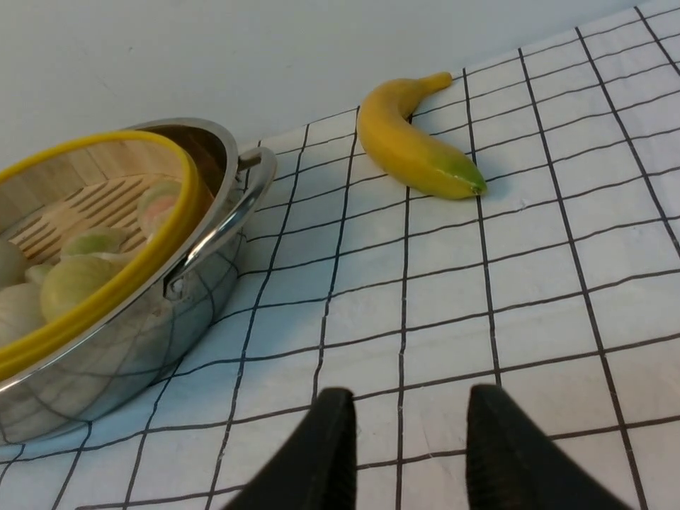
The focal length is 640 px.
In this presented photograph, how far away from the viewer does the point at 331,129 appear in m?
0.56

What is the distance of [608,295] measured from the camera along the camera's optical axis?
307 mm

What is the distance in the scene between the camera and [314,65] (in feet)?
1.84

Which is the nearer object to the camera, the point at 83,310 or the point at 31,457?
the point at 83,310

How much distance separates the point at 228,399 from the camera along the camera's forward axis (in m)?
0.36

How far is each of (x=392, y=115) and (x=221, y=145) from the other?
0.412ft

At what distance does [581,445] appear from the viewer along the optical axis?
0.840 feet

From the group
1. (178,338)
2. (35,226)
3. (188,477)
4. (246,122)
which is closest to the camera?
(188,477)

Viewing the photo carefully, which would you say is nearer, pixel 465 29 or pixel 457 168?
pixel 457 168

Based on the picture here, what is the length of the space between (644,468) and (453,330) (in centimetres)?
11.7

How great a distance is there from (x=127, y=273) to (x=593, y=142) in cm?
29.1

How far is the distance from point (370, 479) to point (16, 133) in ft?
1.65

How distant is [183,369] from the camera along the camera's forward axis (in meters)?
0.39

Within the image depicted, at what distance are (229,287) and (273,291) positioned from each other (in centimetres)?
2.8

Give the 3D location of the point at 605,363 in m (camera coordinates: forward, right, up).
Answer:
(0.279, 0.119, -0.049)

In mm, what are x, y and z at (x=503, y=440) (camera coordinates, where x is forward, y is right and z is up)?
(91, 24, -27)

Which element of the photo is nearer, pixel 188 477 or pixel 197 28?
pixel 188 477

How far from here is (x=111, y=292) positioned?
349mm

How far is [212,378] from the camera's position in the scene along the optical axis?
0.38 m

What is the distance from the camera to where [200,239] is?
1.169 feet

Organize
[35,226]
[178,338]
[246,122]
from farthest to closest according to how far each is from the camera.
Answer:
1. [246,122]
2. [35,226]
3. [178,338]

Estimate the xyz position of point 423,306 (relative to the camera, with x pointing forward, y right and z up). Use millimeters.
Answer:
(354, 47, -29)

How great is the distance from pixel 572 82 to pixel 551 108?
0.03 m
